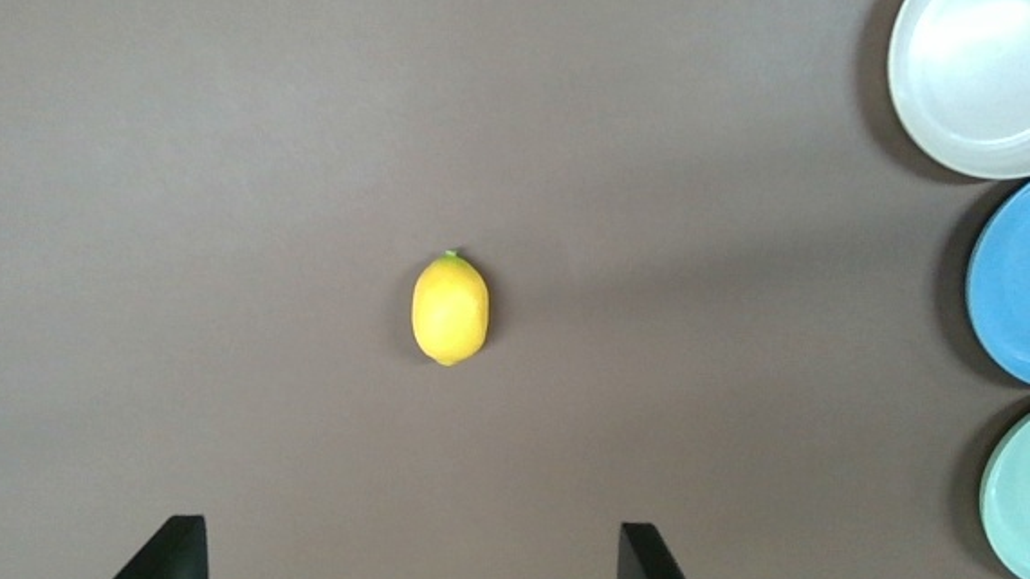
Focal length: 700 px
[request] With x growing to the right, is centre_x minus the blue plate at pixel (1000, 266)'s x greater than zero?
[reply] no
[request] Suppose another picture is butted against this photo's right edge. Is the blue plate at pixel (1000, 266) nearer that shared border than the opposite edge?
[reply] yes
